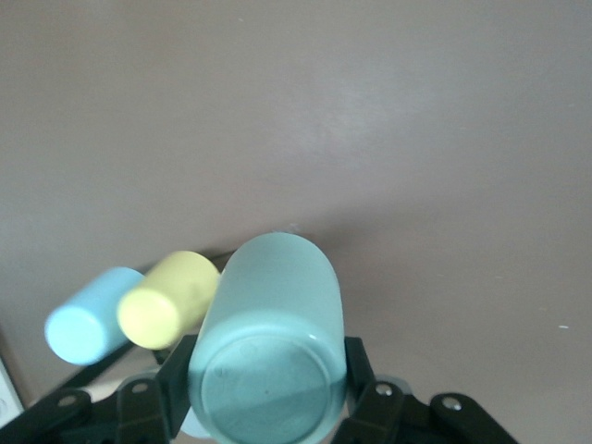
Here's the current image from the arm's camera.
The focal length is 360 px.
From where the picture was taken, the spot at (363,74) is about 411 millimeters away.
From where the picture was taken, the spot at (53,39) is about 440 millimeters away.
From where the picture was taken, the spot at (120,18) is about 429 millimeters away.
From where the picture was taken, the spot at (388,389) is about 112 millimeters away.
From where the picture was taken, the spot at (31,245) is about 484 millimeters away.
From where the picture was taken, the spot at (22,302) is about 498 millimeters away.
